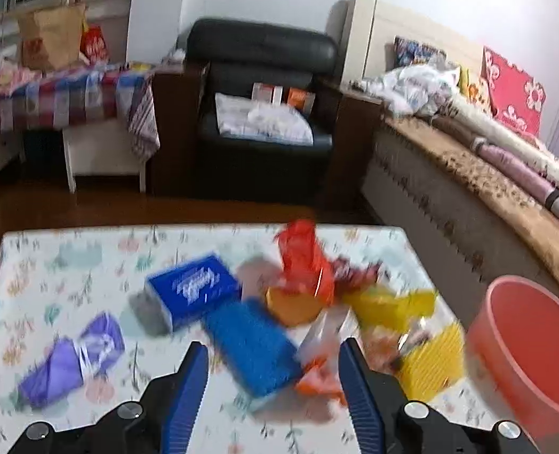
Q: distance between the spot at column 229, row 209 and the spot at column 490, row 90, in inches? Looks like 76.8 in.
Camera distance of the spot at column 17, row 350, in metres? Roughly 0.200 m from the viewpoint.
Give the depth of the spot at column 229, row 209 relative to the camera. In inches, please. The camera is 53.8 in from the spot at column 229, row 209.
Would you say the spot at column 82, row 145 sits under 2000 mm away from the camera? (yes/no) Yes
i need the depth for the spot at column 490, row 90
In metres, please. I'd estimate 1.798 m.
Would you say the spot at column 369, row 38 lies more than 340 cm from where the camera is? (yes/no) No
